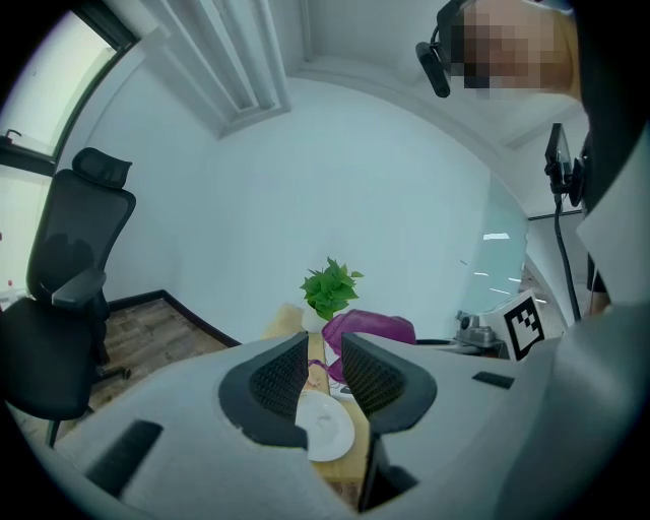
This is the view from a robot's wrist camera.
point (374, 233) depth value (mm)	1031
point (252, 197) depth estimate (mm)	1057
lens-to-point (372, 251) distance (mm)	1036
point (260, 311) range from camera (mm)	1081
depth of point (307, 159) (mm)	1033
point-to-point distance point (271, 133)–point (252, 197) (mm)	589
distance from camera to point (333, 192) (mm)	1033
